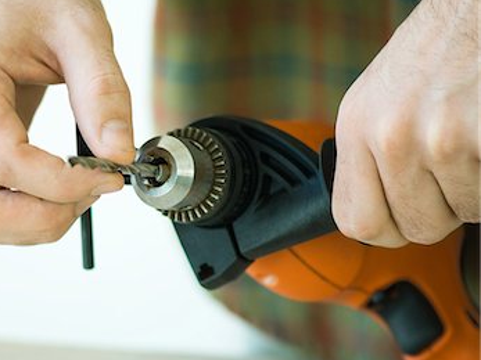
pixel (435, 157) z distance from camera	54.9 cm
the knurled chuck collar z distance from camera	61.2 cm
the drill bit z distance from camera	59.2 cm
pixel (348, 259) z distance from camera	69.8 cm
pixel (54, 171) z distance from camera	58.7 cm
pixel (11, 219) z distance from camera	61.9 cm
